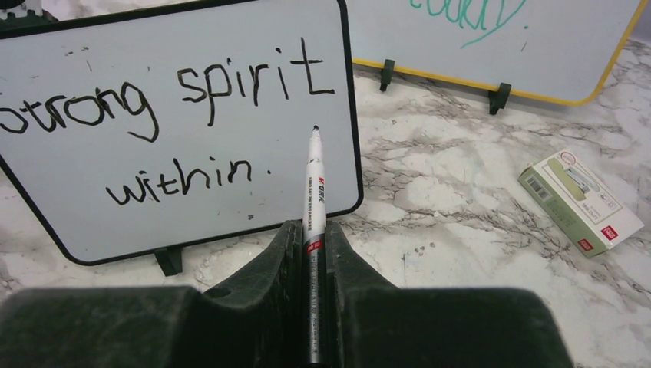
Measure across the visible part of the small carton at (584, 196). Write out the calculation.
Real size ≈ 6.4 cm
Edges: (556, 223), (601, 182)
Size in the image = sqrt((601 - 556)^2 + (223 - 182)^2) = 61 px
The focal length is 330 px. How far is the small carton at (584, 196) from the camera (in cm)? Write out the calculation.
Depth = focal length * real size / size in the image = 330 * 6.4 / 61 = 34.6 cm
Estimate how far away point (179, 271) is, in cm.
34.0
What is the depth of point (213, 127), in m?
0.284
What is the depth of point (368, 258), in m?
0.357
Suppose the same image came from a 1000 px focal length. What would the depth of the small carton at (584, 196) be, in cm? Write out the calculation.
Depth = focal length * real size / size in the image = 1000 * 6.4 / 61 = 104.9 cm
